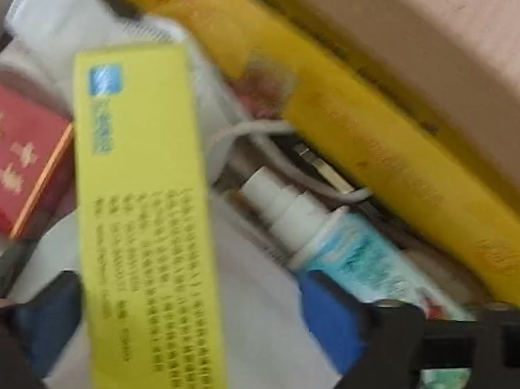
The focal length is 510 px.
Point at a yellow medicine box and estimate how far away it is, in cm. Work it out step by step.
Position in the image: (147, 246)
Endpoints: (79, 241), (208, 228)
Span in pixels = √((208 - 79)² + (241 - 228)²) = 130 px
True span ≈ 3.9 cm
Depth = focal length · true span / span in pixels = 510 · 3.9 / 130 = 15.3 cm
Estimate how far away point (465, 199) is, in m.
0.18
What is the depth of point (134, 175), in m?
0.16
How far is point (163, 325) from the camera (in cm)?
14.1
